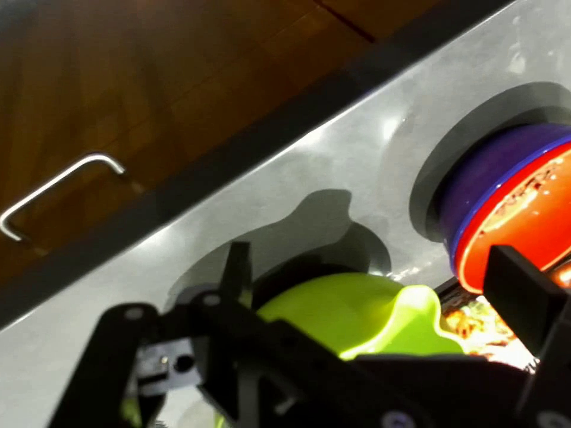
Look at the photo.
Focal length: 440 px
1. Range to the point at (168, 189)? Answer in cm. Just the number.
27.4
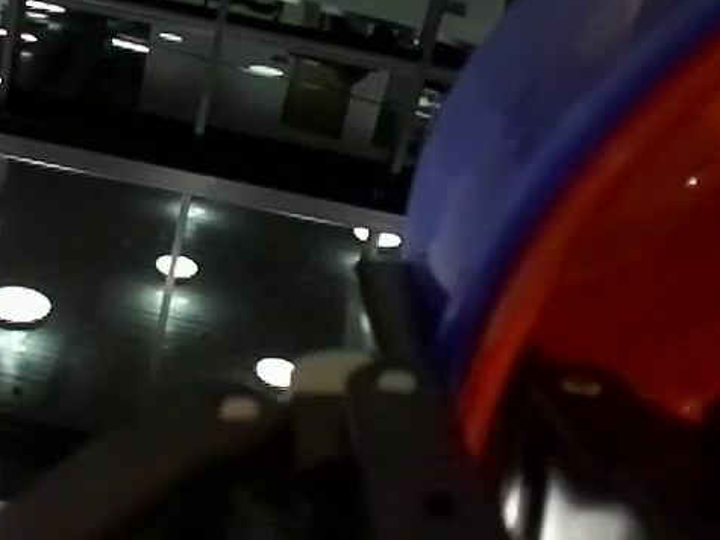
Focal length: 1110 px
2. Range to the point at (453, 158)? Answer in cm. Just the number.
14.8
